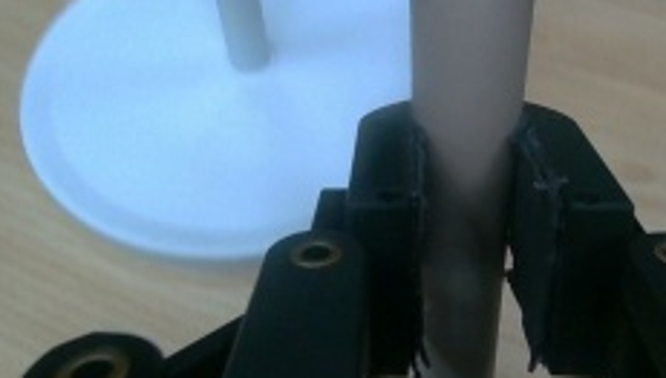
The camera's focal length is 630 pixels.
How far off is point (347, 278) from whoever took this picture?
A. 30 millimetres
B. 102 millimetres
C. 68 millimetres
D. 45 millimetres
C
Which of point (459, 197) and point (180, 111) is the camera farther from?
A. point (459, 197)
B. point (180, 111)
B
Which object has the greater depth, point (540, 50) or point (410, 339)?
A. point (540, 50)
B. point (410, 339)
A
